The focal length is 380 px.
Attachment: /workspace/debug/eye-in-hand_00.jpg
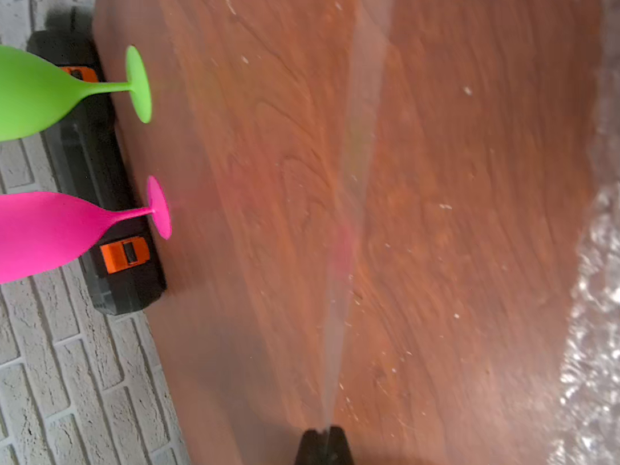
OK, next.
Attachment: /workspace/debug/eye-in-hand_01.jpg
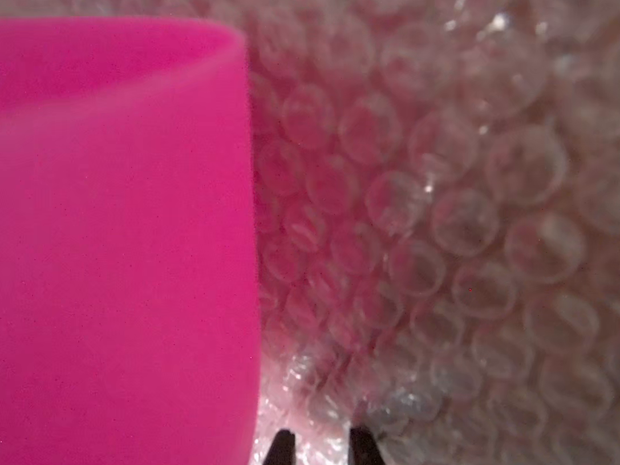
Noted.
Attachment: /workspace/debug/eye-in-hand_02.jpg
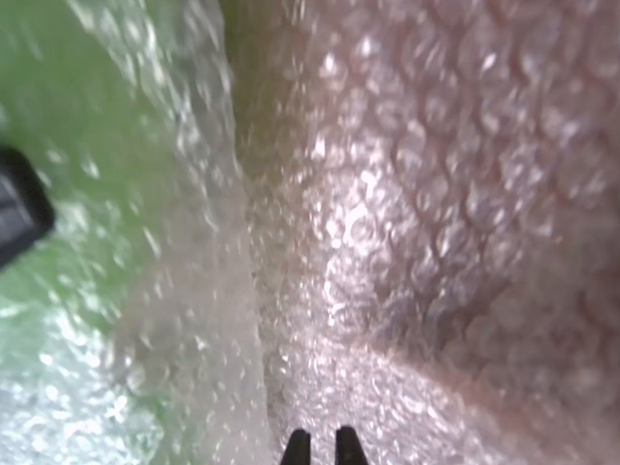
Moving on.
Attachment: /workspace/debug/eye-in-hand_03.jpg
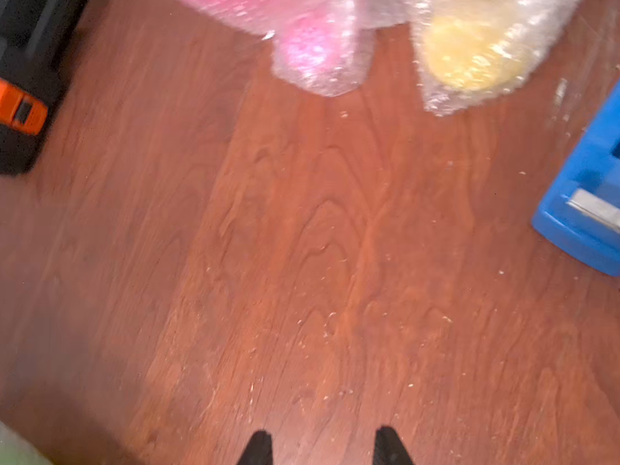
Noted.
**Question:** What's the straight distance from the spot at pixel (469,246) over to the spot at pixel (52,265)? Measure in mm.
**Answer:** 392

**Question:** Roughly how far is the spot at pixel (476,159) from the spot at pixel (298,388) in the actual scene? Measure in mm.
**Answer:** 180

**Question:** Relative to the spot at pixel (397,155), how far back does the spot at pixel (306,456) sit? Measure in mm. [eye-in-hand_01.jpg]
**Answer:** 40

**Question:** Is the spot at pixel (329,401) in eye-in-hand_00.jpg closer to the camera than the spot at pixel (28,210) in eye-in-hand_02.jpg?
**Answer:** no

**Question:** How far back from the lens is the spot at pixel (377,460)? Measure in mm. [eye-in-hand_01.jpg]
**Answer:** 85

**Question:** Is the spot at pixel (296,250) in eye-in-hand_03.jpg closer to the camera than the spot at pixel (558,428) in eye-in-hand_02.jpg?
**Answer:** no

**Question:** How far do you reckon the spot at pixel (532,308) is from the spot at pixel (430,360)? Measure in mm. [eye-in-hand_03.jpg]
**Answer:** 63

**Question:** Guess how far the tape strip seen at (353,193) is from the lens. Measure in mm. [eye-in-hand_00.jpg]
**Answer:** 179

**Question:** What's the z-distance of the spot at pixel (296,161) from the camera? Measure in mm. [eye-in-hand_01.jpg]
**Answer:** 75

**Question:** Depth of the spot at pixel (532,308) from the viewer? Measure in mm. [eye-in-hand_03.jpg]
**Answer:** 206

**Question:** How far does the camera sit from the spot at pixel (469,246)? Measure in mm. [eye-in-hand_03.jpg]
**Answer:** 228

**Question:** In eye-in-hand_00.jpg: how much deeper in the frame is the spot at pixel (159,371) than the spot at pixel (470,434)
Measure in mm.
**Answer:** 670

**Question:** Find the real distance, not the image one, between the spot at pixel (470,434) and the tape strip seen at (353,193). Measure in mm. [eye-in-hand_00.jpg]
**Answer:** 109

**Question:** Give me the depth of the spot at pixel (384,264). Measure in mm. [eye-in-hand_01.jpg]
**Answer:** 71

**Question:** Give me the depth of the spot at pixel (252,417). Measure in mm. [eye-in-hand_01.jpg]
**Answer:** 109

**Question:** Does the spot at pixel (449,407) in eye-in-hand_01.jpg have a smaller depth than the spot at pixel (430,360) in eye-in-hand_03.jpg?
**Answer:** yes

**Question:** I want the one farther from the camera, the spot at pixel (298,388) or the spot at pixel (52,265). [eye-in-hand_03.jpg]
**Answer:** spot at pixel (52,265)

